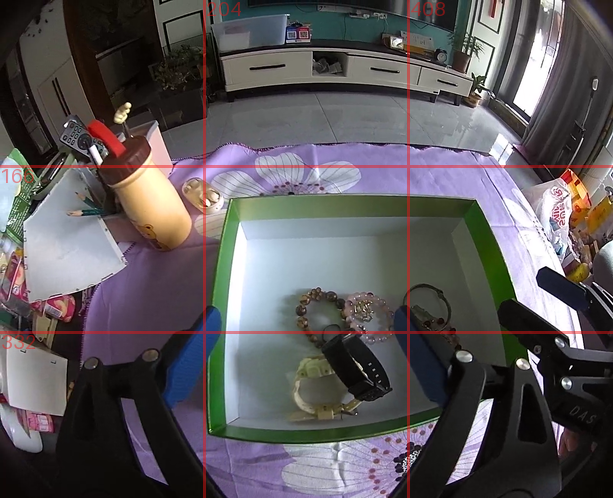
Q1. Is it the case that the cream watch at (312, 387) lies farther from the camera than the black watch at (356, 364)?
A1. yep

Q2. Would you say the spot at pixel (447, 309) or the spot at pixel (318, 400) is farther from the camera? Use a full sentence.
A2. In terms of distance to the camera, between the spot at pixel (447, 309) and the spot at pixel (318, 400) the larger belongs to the spot at pixel (447, 309).

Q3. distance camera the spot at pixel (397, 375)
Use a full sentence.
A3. From the lens, the spot at pixel (397, 375) is about 19.1 cm away.

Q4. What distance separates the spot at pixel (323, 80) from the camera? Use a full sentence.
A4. From the viewpoint of this photo, the spot at pixel (323, 80) is 136.0 cm away.

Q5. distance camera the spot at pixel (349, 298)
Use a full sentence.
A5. The range from the camera to the spot at pixel (349, 298) is 22.5 cm.

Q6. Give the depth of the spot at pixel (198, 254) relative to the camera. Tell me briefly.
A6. The depth of the spot at pixel (198, 254) is 26.2 cm.

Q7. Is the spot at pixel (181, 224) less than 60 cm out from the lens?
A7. yep

